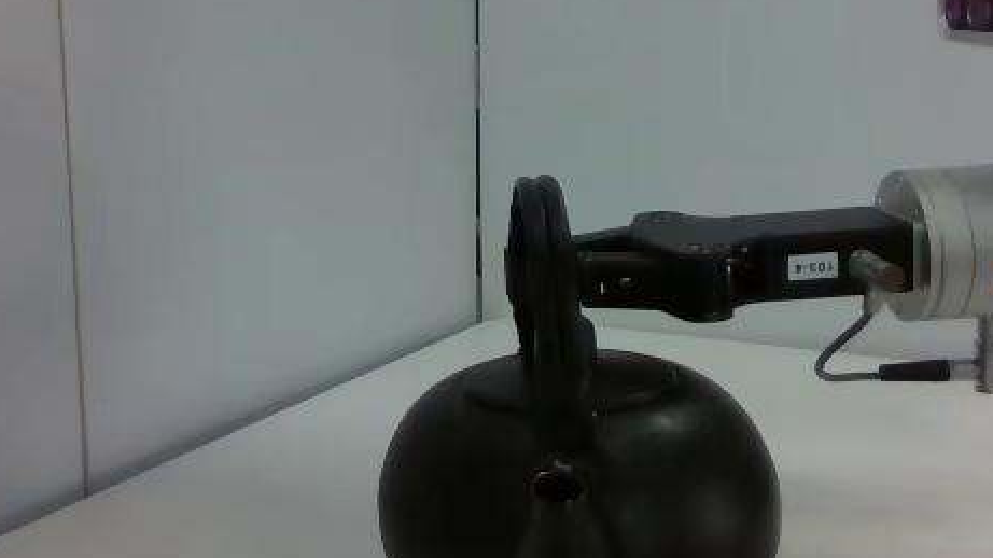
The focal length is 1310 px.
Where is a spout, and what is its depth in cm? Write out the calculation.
Position in the image: (565, 550)
Endpoints: (520, 545), (608, 545)
Apparent size = 608 - 520 = 88 px
Actual size ≈ 2.6 cm
Depth = focal length × actual size / apparent size = 1310 × 2.6 / 88 = 38.7 cm
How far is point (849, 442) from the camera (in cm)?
68.2
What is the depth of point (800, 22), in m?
0.844
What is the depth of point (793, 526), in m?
0.570
